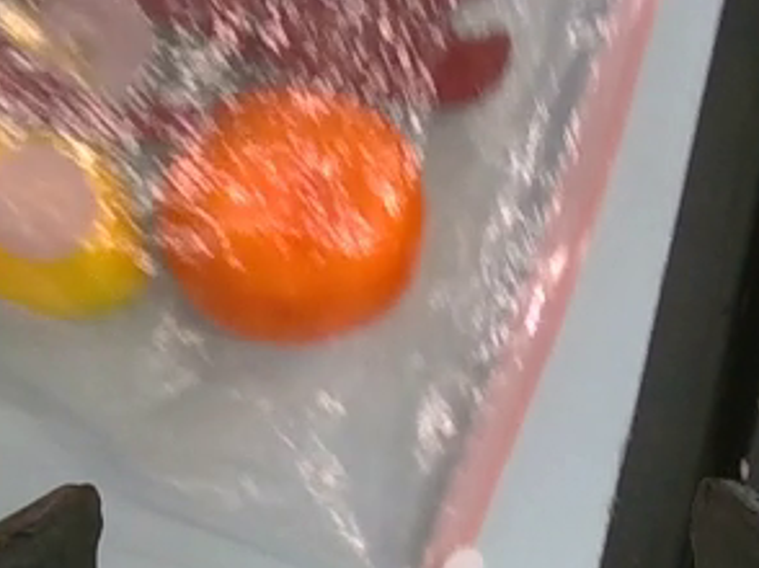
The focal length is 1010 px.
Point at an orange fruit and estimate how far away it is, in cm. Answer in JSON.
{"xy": [293, 213], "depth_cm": 26.5}
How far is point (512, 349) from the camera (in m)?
0.320
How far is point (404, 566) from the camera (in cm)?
31.5
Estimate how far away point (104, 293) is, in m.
0.276
